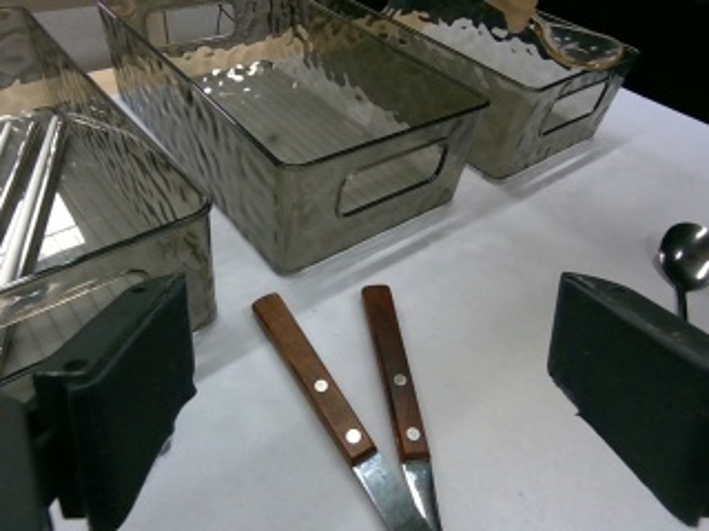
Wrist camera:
**Question:** Tell me how far into the scene pixel column 335, row 158 sits, measured from the camera.
[A] 115 mm
[B] 231 mm
**Answer:** [B] 231 mm

**Question:** In the actual world, pixel column 379, row 403 is how far from pixel column 601, row 383?
[A] 304 mm
[B] 149 mm
[C] 619 mm
**Answer:** [B] 149 mm

**Question:** Distance of pixel column 298, row 304 from the lens?
[A] 260 mm
[B] 504 mm
**Answer:** [A] 260 mm

**Question:** Need to know the nearer one: pixel column 379, row 403 or pixel column 337, row 271.
[A] pixel column 337, row 271
[B] pixel column 379, row 403
**Answer:** [B] pixel column 379, row 403

**Question:** Looking at this photo, is pixel column 552, row 304 or pixel column 601, row 383 farther from where the picture was taken?
[A] pixel column 601, row 383
[B] pixel column 552, row 304
**Answer:** [B] pixel column 552, row 304

**Question:** does pixel column 54, row 129 exceed 500 mm in distance from the camera
[A] No
[B] Yes
**Answer:** [A] No

